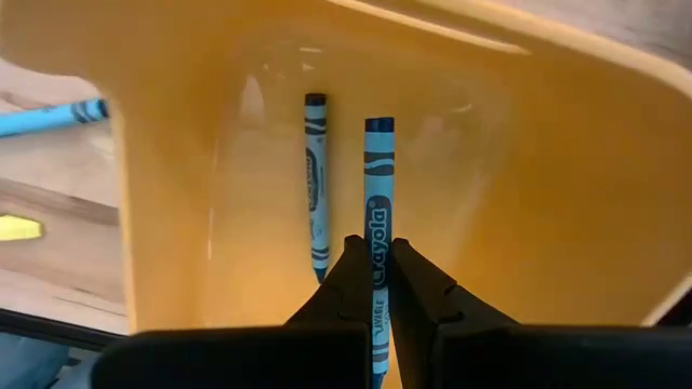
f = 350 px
[request] Find the real distance, not the image one, between the spot at pixel x=217, y=179 and the spot at pixel x=255, y=225.
[reply] 0.028 metres
[request] The spot at pixel x=66, y=190 is how far from the camera?
[reply] 0.162 metres
[request] Which has the larger depth value, the spot at pixel x=255, y=225 or the spot at pixel x=440, y=275?
[reply] the spot at pixel x=255, y=225
[request] How far from the spot at pixel x=437, y=354 is the spot at pixel x=66, y=190?
[reply] 0.183 metres
[request] Distance of the spot at pixel x=217, y=179 from the lens?
[reply] 0.157 metres
[request] Say which is nearer to the lens: the spot at pixel x=437, y=354 or the spot at pixel x=353, y=229.
[reply] the spot at pixel x=437, y=354
[request] Distance of the spot at pixel x=85, y=139 from the lens?
[reply] 0.149 metres
[request] Estimate how far the spot at pixel x=353, y=229 lies from the spot at pixel x=440, y=275 in the physical scene.
[reply] 0.091 metres
